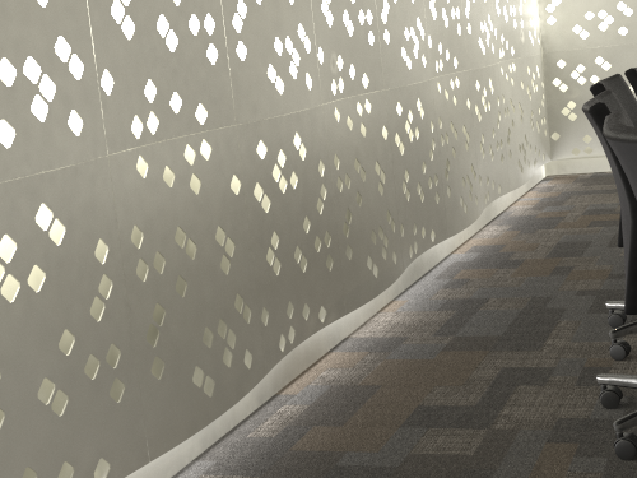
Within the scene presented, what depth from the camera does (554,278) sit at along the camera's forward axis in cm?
412

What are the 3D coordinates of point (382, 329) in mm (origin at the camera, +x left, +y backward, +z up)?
(-210, -3693, -293)

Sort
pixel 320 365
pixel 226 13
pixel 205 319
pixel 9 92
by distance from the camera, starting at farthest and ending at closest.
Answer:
pixel 320 365
pixel 226 13
pixel 205 319
pixel 9 92

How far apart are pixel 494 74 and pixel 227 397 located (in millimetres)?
3151

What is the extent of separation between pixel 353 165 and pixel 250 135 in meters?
0.78

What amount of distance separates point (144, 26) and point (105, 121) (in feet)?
0.93

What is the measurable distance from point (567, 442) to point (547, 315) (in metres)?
1.13

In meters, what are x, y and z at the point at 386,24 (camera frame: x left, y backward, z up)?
(-0.24, -3.97, 0.76)

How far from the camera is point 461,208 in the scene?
15.6 feet

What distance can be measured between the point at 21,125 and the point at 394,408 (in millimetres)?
1298

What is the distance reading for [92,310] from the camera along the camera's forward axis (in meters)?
2.34

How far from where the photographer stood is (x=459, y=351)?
3335mm

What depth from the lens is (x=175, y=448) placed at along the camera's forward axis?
263 centimetres

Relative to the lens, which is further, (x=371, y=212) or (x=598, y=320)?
(x=371, y=212)

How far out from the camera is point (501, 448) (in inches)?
99.9

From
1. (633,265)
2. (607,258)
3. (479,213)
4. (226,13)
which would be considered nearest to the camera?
(633,265)

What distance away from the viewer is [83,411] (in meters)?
2.21

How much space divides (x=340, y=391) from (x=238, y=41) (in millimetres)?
979

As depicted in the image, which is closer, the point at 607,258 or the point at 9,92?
the point at 9,92

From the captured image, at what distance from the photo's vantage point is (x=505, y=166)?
18.4 feet

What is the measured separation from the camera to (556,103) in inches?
262

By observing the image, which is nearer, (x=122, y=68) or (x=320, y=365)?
(x=122, y=68)

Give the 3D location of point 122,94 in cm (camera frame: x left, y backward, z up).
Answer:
(41, -238, 30)
